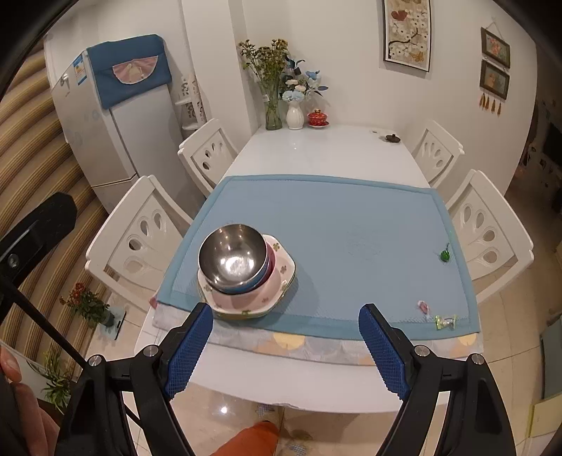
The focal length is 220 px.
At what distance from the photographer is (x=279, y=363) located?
33.4 centimetres

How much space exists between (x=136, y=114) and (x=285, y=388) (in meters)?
1.246

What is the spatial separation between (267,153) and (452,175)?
73.7cm

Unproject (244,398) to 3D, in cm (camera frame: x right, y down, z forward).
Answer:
(-6.6, 25.4, 29.9)

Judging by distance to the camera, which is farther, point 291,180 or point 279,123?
point 279,123

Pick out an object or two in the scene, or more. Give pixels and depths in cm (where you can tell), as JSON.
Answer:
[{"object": "red lidded cup", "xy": [319, 117], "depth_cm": 92.1}, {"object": "pink flowered plate", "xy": [277, 276]}, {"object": "white table", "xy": [334, 143], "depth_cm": 83.4}, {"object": "blue mat", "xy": [334, 228], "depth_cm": 51.0}, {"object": "shiny steel bowl", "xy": [233, 257], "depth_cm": 35.4}, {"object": "fridge", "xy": [105, 116]}]

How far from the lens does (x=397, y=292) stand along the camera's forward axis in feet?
1.258

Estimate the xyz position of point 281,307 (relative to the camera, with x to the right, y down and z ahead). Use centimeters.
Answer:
(-0.2, 10.9, 39.3)

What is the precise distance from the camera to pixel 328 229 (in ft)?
1.666

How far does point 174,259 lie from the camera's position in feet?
1.603

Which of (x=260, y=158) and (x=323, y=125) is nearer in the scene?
(x=260, y=158)

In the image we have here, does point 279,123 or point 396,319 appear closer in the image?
point 396,319

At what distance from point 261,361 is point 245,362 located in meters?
0.028

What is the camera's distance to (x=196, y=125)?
3.149 feet

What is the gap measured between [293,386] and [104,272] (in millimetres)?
467

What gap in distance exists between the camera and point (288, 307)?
15.41 inches

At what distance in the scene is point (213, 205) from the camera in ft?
2.000

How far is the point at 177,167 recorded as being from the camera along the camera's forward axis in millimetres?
1189
